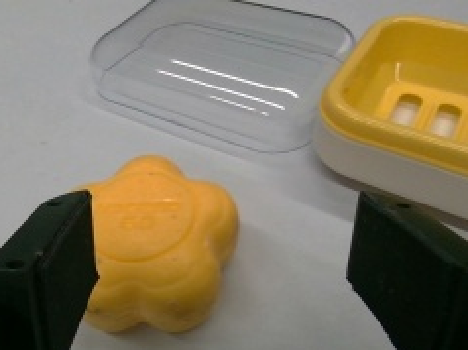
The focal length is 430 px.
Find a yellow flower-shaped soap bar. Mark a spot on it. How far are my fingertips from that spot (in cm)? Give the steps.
Where the fingertips would meet: at (219, 229), depth ≈ 11.2 cm
Yellow flower-shaped soap bar: at (164, 215), depth ≈ 13.7 cm
Ahead = object depth − fingertip depth = 13.7 − 11.2 = 2.5 cm
Right of the fingertips ≈ -1.6 cm
Down from the fingertips ≈ -0.3 cm
Straight-line distance = √(ahead² + right² + down²) = √(2.5² + (-1.6)² + (-0.3)²) = 3.0 cm
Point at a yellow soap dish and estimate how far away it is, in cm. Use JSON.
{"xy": [463, 105], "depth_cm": 19.7}
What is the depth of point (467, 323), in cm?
6.9
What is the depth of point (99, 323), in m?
0.135
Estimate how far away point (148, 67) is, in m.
0.257
